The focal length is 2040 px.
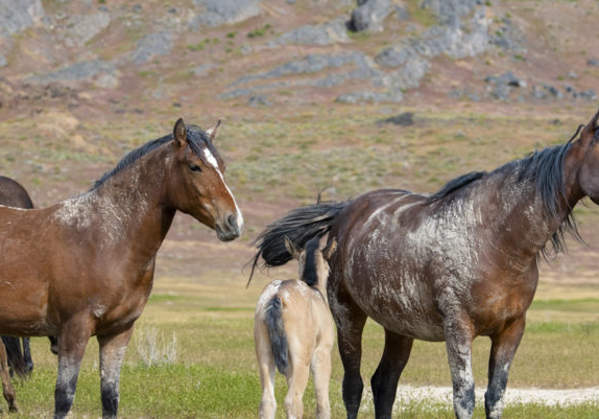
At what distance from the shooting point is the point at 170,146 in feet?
61.6

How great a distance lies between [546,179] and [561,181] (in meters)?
0.15

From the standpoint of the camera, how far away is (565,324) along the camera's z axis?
52.2m

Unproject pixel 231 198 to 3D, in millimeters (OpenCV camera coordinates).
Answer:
(-599, -101, 17868)

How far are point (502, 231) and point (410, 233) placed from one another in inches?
49.7

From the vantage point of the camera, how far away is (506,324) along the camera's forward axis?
18313mm

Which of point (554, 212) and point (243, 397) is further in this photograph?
point (243, 397)

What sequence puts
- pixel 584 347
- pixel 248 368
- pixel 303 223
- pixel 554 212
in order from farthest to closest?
pixel 584 347
pixel 248 368
pixel 303 223
pixel 554 212

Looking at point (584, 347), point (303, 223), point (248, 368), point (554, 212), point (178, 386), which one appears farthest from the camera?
point (584, 347)

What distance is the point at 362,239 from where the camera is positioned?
20278 millimetres

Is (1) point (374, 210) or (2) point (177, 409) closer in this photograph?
(1) point (374, 210)

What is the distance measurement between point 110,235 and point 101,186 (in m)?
0.82

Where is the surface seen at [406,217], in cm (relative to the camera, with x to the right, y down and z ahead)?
(103, 8, 1972)

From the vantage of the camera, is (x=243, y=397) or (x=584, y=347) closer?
(x=243, y=397)

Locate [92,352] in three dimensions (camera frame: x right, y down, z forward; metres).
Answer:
(-4.07, 2.81, 40.02)

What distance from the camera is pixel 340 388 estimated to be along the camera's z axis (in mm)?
31086

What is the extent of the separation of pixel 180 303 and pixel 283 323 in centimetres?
4968

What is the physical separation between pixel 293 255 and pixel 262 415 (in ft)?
13.5

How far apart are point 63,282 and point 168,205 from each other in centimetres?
125

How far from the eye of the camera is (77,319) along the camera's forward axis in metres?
18.2

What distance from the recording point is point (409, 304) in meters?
18.9

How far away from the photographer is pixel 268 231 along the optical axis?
23.6 metres

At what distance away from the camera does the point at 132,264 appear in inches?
728
